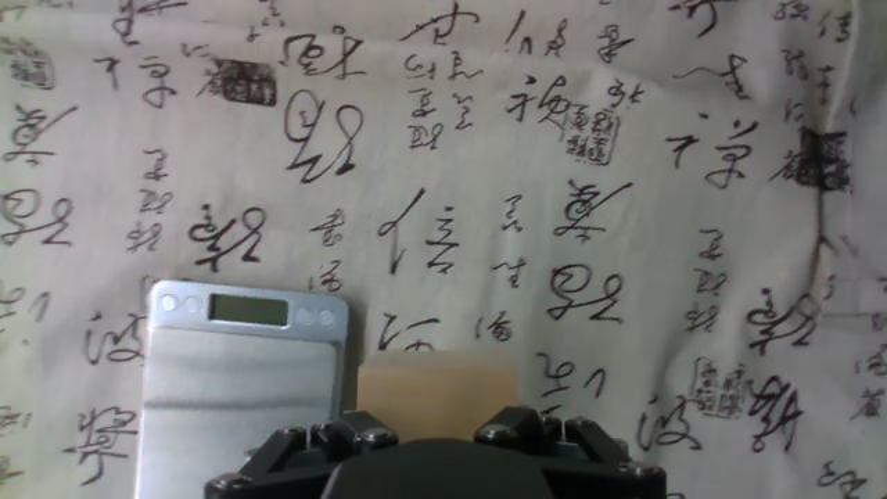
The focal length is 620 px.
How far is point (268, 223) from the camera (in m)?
0.345
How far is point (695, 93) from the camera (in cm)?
32.5
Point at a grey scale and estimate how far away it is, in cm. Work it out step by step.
Position in the image: (239, 374)
Opposite edges: (141, 388), (341, 401)
Size in pixels = √((341 - 141)² + (401 - 388)²) = 200 px
Actual size ≈ 10.5 cm
Distance from the camera = focal length × actual size / size in pixels = 620 × 10.5 / 200 = 32.5 cm
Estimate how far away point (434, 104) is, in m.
0.339
